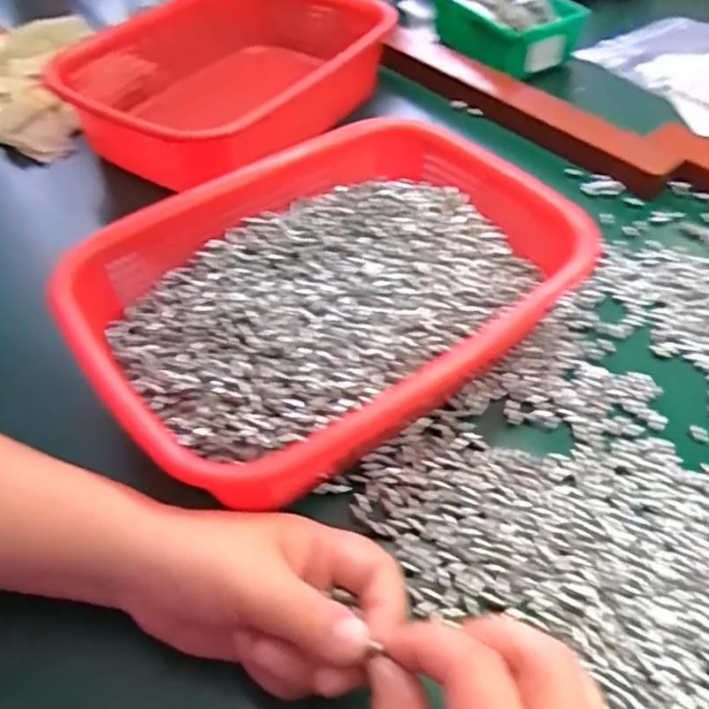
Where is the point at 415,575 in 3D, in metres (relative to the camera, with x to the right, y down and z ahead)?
(0.030, 0.109, 0.312)

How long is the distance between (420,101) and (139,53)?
10.44 inches

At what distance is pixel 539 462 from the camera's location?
1.154ft

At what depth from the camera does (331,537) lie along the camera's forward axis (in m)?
0.27

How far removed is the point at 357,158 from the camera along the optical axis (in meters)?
0.45

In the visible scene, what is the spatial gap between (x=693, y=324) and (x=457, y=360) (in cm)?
20.7

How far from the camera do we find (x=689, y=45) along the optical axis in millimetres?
687

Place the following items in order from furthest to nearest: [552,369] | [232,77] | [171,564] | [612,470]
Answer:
[232,77] > [552,369] > [612,470] > [171,564]

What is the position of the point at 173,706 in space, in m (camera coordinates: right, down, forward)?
(-0.080, 0.156, 0.280)

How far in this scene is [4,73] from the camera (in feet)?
2.02

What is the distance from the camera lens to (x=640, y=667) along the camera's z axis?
281 mm

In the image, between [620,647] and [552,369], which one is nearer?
[620,647]

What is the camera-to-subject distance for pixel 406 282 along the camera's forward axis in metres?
0.39

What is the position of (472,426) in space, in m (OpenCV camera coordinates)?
(0.069, 0.042, 0.369)

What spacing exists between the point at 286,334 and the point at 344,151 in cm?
16.1

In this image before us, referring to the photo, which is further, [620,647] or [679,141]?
[679,141]

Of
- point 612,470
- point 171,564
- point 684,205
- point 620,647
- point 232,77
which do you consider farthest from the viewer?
point 232,77

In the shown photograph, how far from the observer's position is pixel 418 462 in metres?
0.35

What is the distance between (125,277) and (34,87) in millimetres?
314

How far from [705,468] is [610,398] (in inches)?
2.47

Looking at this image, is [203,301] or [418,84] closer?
[203,301]

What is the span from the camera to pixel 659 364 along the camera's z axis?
399 mm

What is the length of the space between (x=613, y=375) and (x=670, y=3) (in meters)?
0.67
